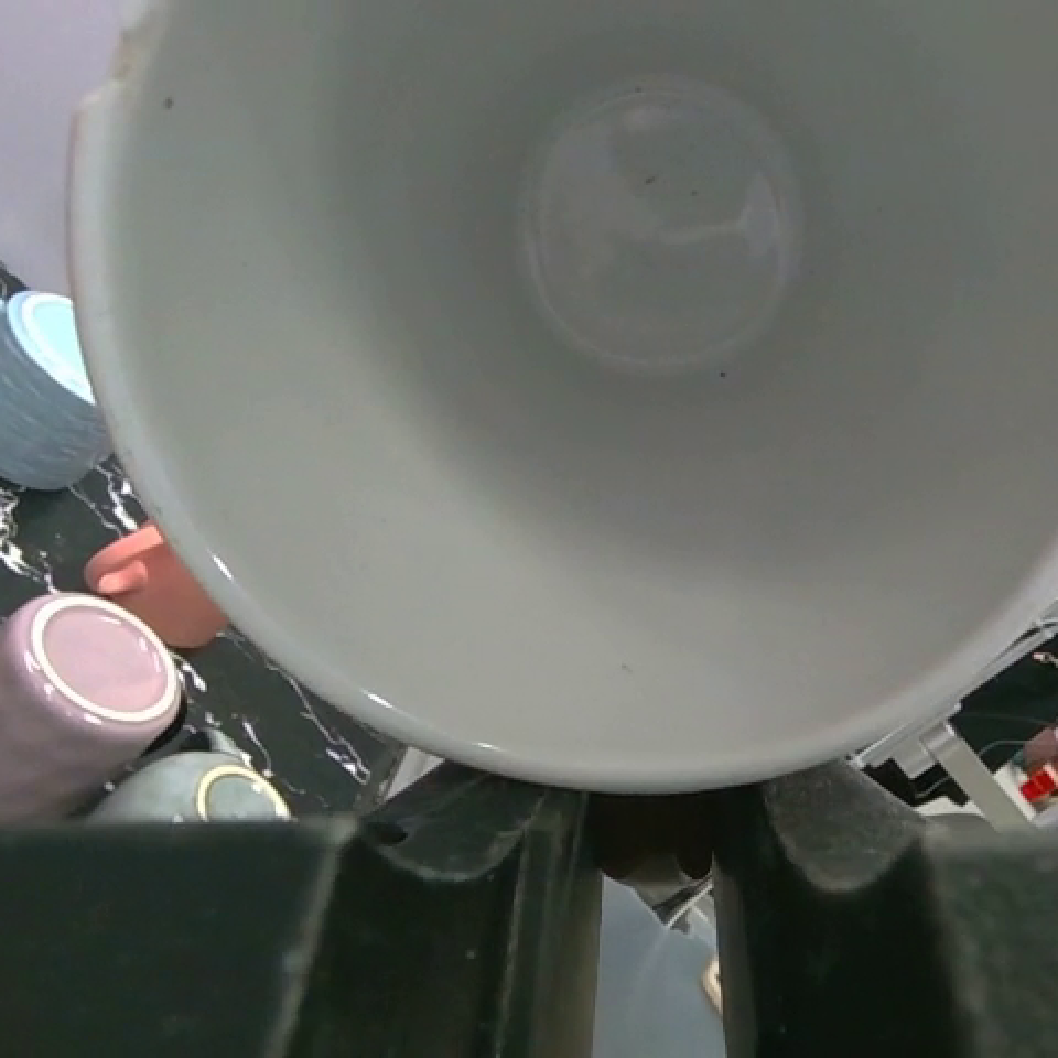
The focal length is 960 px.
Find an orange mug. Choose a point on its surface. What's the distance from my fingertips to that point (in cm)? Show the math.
Where the fingertips would meet: pixel (655, 652), depth: about 14.9 cm
Orange mug: pixel (139, 574), depth: about 57.4 cm
Forward = object depth - fingertip depth = 57.4 - 14.9 = 42.5 cm
Right of the fingertips: about -31.9 cm
Down from the fingertips: about 0.4 cm
Straight-line distance = sqrt(forward^2 + right^2 + down^2) = sqrt(42.5^2 + (-31.9)^2 + 0.4^2) = 53.1 cm
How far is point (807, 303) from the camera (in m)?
0.128
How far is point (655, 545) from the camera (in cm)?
11.6
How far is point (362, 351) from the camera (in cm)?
11.2
